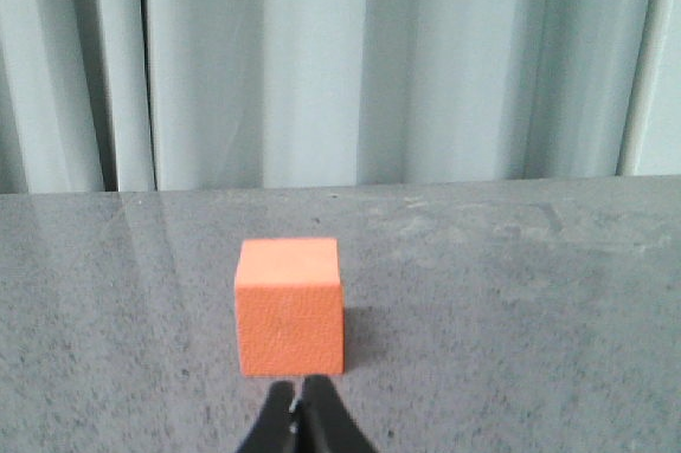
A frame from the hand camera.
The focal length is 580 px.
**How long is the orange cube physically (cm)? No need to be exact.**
8

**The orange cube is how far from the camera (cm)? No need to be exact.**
31

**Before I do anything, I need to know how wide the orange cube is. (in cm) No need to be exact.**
6

